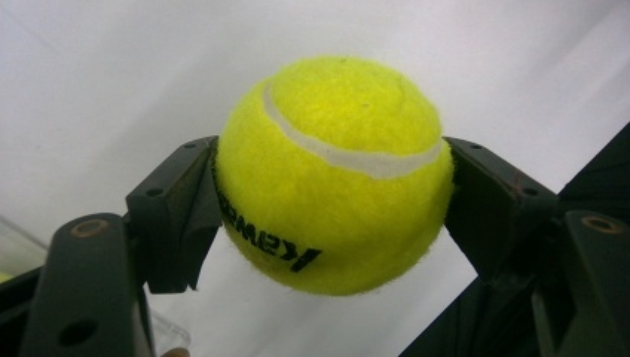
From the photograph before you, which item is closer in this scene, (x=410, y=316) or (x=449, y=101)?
(x=449, y=101)

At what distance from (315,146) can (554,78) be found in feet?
0.701

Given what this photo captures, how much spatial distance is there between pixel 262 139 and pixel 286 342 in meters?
0.180

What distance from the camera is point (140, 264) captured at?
0.248 feet

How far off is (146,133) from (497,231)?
169 millimetres

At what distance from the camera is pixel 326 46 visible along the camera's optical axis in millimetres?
179

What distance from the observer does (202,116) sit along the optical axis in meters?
0.176

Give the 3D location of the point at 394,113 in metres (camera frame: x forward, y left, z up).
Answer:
(0.076, -0.019, 0.015)

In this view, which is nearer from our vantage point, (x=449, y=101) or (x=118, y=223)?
(x=118, y=223)

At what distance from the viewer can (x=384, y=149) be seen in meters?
0.072

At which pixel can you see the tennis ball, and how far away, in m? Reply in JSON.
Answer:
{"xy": [335, 174], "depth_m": 0.070}

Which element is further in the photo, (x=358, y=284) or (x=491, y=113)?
(x=491, y=113)

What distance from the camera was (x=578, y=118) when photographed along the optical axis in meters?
0.216

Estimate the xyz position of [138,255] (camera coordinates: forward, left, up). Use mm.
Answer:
(75, 41, -18)

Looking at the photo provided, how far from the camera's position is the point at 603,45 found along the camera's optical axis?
20.8 centimetres

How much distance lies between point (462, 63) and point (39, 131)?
0.237 meters

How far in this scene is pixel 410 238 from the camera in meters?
0.079

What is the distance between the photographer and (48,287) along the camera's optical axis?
5.4 cm
